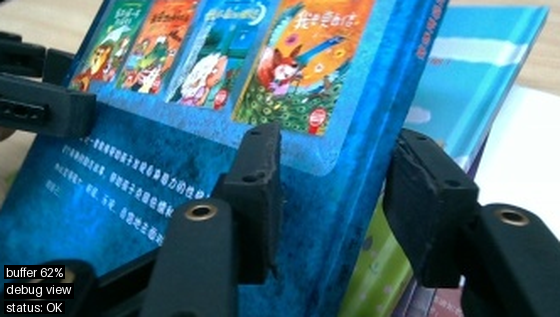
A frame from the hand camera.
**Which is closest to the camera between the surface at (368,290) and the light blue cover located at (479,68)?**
surface at (368,290)

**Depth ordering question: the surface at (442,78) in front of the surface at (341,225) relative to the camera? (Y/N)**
N

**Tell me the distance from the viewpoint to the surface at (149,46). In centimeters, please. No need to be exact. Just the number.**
19

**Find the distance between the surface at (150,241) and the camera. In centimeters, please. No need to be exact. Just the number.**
14

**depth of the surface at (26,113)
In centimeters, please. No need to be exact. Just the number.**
18

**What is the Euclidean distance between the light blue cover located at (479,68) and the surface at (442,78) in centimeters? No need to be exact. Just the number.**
2

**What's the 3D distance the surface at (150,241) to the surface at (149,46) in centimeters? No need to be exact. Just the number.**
10

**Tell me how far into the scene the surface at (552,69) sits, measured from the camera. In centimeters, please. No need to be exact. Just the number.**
27

